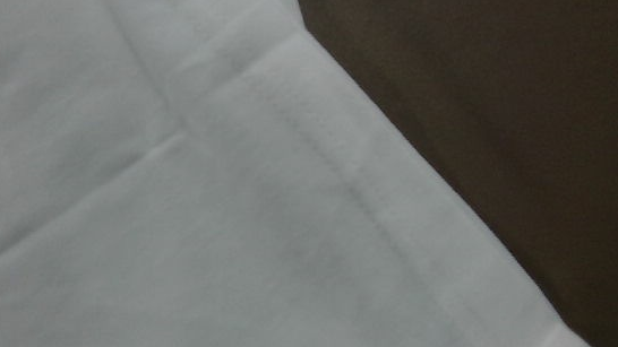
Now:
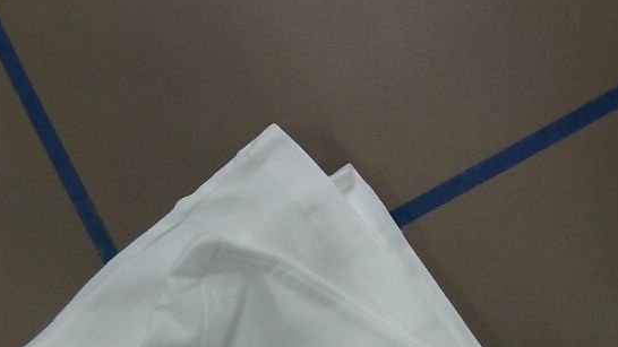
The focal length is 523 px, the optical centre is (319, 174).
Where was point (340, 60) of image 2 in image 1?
out of view
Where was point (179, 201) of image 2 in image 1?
out of view
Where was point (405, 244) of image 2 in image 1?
out of view
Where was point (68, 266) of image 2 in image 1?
out of view
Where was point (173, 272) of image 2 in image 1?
out of view
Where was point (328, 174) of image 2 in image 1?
out of view
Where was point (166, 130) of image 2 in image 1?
out of view
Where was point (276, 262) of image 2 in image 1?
out of view
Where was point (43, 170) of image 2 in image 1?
out of view
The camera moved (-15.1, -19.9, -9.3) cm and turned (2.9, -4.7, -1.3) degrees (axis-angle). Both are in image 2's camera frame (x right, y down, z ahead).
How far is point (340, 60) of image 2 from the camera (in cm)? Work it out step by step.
Same point in image 1: out of view, so can't triangulate
Depth by eye ≈ 27.9 cm
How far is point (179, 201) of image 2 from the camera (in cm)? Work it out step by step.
Same point in image 1: out of view, so can't triangulate
Depth by eye ≈ 27.9 cm
